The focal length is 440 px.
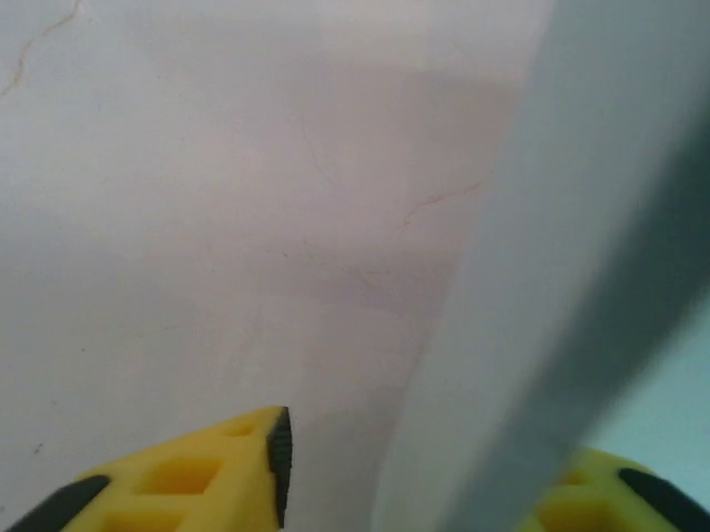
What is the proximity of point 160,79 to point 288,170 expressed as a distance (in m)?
0.07

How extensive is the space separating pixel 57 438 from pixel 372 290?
4.35 inches

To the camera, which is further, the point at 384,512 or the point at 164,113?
the point at 164,113

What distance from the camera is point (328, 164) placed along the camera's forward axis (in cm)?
16.3

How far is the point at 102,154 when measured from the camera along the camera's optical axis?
172 millimetres

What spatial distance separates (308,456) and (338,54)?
154mm

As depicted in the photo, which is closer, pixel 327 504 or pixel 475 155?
pixel 327 504

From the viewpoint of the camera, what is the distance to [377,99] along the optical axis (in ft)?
0.56

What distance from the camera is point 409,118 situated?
0.17 meters

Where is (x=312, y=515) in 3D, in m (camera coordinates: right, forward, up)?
(-0.012, 0.124, -0.072)

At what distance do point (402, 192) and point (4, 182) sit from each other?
0.16 m

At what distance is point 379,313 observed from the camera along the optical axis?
143mm

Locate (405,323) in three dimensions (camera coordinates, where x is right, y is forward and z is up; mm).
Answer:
(16, 141, -19)

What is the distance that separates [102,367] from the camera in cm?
14.3

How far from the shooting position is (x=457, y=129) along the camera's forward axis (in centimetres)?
16.5

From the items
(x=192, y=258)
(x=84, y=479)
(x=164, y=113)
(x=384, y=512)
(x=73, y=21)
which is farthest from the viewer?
(x=73, y=21)

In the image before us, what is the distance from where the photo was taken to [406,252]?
0.490 ft
